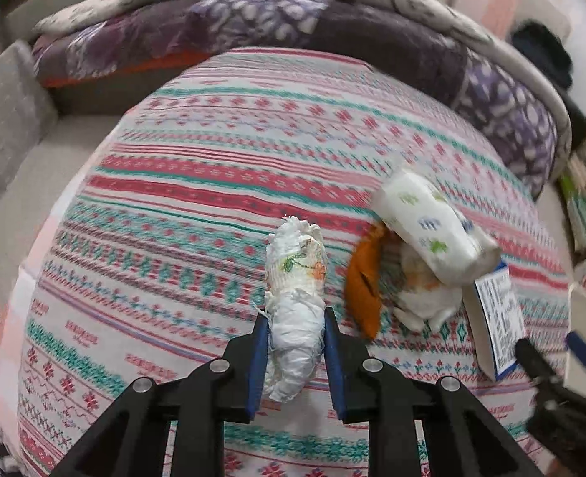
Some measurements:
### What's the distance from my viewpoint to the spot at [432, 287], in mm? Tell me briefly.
Roughly 143 millimeters.

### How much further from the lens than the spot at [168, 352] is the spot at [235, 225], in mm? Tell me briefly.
By about 46 millimeters.

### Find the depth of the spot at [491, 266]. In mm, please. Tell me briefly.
It's about 126 millimeters away.

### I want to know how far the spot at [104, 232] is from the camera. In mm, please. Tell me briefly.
Roughly 174 millimeters from the viewpoint.

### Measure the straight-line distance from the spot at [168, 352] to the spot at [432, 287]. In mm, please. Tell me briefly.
Just about 174 millimeters.

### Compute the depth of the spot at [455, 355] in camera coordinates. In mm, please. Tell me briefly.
That's 151 millimeters.

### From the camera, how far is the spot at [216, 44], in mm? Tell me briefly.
Depth: 368 millimeters.

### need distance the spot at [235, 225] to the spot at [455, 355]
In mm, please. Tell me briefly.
Straight line: 195 millimeters.

